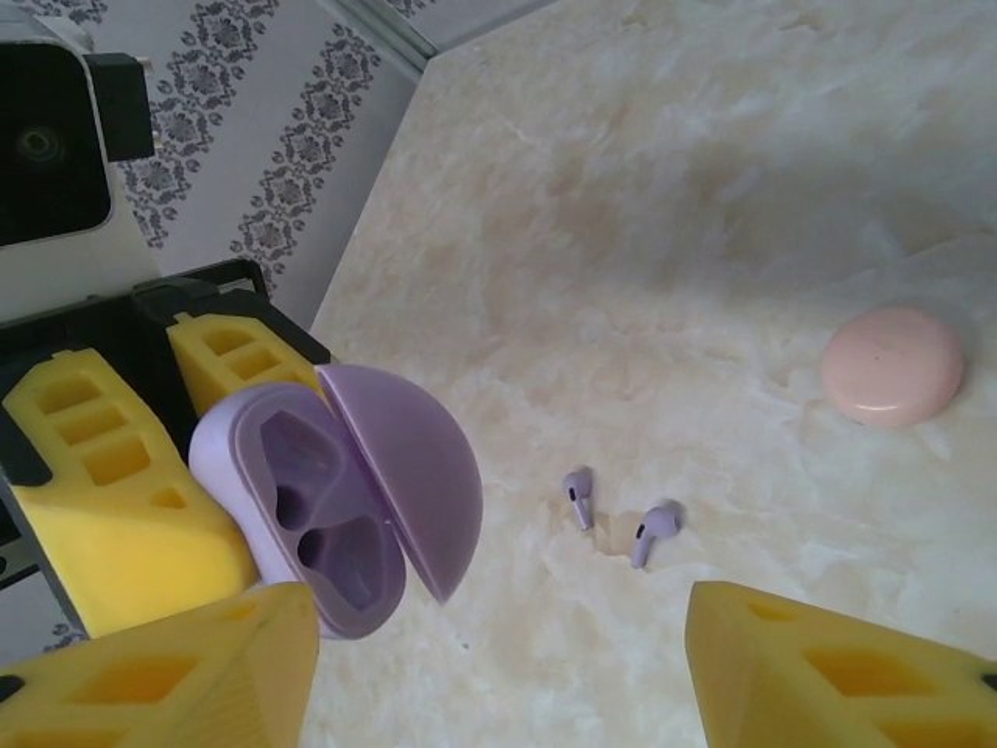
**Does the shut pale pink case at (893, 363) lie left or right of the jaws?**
right

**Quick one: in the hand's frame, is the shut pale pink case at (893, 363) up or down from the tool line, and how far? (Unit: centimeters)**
2.4 down

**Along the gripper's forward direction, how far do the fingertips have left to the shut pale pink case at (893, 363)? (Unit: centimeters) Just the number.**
14.6

